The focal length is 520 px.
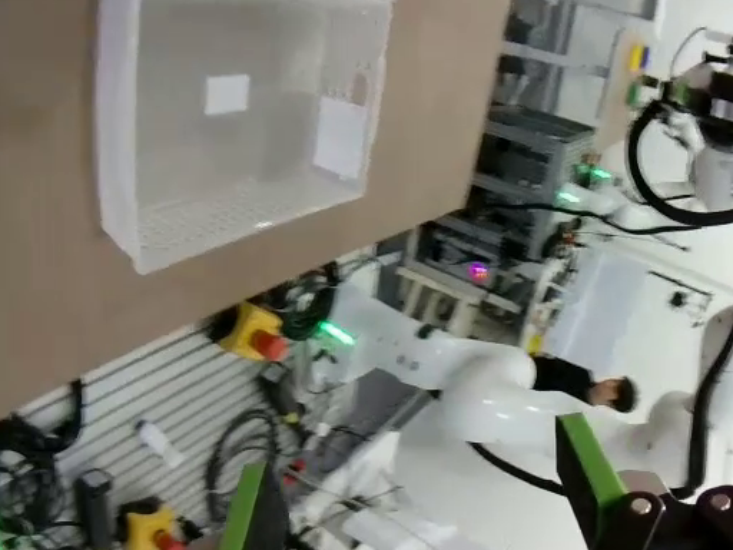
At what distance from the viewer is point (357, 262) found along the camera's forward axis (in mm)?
1014

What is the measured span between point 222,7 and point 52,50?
16.0cm

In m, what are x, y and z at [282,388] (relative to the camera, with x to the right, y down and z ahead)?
(-0.152, 0.202, 0.910)

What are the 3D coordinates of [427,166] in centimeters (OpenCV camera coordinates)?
(9.9, -17.9, 84.2)

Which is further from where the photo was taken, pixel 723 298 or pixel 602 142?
pixel 723 298

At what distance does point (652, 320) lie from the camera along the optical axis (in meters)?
3.649

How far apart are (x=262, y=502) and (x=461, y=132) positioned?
861mm

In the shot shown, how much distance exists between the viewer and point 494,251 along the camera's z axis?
2.651 m

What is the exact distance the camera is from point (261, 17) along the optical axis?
44.4 cm

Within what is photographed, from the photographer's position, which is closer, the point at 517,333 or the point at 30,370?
the point at 30,370

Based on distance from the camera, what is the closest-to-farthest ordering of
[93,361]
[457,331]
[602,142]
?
[93,361] < [602,142] < [457,331]

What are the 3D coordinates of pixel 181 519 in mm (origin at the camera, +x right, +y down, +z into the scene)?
(-304, 387, 738)

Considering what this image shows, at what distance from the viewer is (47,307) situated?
0.374m

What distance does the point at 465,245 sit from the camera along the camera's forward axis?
9.093 feet

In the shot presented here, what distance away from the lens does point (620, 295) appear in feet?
7.229

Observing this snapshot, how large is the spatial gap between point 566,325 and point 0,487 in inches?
92.41

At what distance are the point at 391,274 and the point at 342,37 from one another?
2369 mm

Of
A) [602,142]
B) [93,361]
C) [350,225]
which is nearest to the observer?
[93,361]

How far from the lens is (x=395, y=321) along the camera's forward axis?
0.917m

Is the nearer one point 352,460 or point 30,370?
point 30,370

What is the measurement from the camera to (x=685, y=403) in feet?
2.052

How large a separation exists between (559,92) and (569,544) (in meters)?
3.253

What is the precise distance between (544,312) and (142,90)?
2370mm
